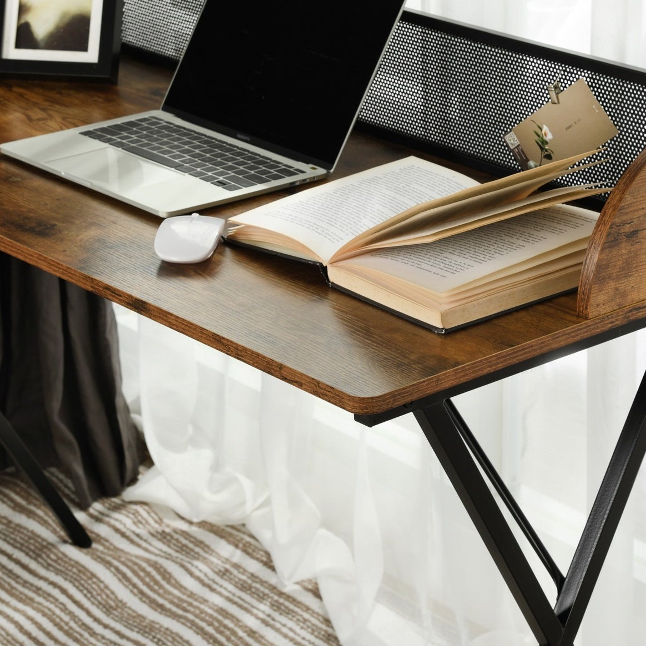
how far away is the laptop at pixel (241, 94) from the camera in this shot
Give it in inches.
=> 67.5
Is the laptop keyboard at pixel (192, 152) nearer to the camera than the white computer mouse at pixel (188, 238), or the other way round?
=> white computer mouse
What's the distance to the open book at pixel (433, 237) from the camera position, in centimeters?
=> 136.0
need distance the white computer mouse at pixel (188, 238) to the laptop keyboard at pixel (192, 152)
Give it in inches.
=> 9.5
